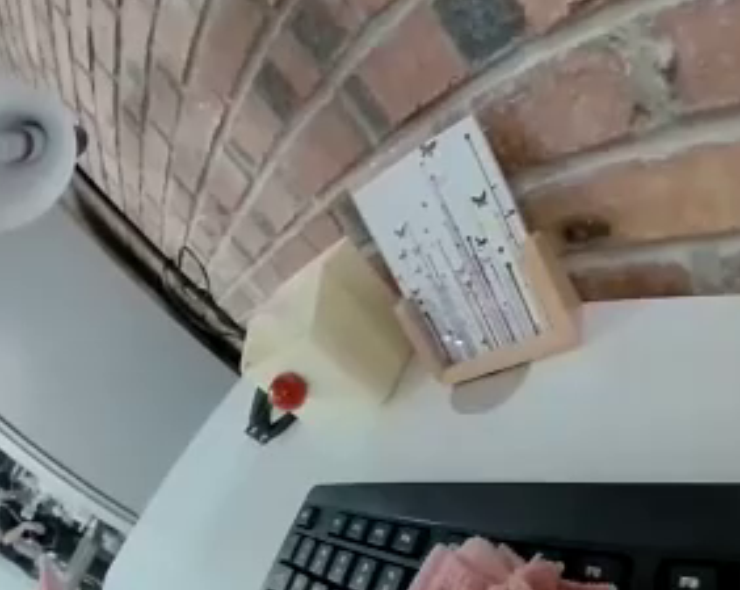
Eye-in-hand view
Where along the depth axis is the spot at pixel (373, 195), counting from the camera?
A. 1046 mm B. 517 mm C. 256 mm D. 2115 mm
C.
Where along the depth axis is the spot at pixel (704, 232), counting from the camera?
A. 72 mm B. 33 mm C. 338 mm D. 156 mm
D.
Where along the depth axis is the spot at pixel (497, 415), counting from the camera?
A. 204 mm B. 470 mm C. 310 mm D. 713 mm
A.
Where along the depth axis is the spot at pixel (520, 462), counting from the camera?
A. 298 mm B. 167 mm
B.
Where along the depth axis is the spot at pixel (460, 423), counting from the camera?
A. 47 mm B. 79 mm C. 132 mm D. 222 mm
D.
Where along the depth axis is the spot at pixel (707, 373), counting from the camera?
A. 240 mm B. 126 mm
B.
